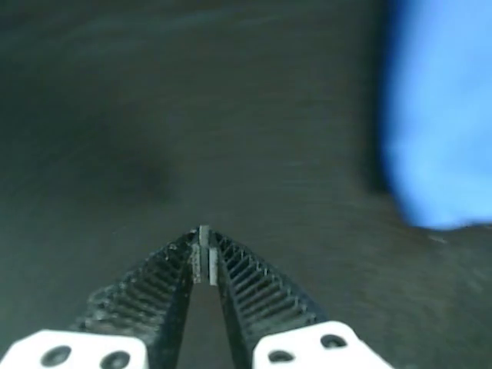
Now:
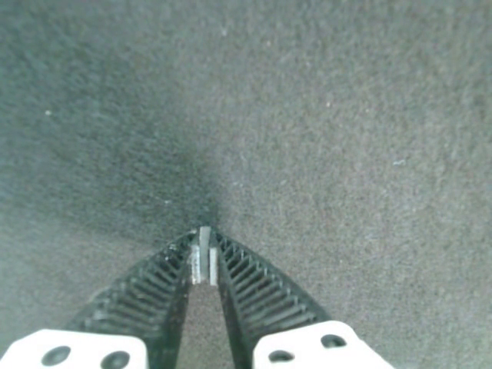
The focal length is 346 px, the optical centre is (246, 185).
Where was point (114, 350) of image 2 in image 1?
on the gripper
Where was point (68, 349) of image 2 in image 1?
on the gripper
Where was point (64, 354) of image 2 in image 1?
on the gripper
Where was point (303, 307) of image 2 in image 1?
on the gripper
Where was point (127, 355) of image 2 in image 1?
on the gripper
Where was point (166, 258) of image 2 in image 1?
on the gripper
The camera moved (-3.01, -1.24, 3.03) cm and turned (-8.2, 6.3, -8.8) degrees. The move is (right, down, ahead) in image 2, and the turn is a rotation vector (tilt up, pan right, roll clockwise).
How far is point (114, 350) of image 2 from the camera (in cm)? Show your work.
Same point in image 1: it moves with the camera, so can't triangulate
Depth ≈ 6.9 cm
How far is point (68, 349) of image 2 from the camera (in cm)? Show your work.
Same point in image 1: it moves with the camera, so can't triangulate
Depth ≈ 7.0 cm
